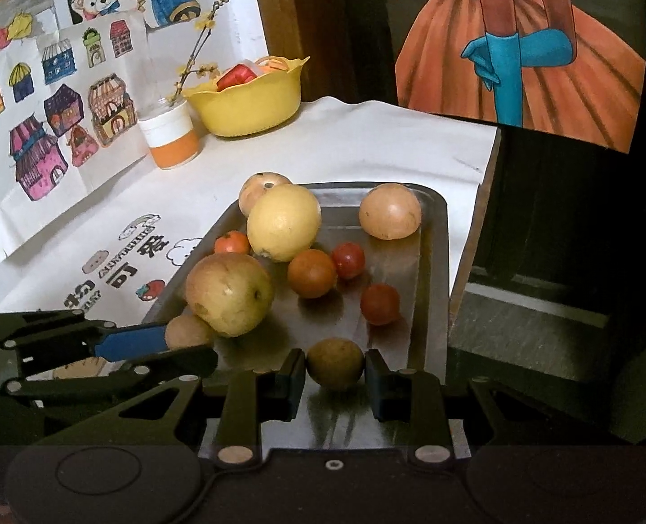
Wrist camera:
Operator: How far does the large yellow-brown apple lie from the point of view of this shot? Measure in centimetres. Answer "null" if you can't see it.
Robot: 18 centimeters
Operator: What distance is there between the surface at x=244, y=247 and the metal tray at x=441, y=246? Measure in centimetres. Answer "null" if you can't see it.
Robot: 15 centimeters
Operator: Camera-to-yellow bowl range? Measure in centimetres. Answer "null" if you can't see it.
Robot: 45 centimeters
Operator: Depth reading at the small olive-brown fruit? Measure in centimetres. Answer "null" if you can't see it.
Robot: 14 centimeters
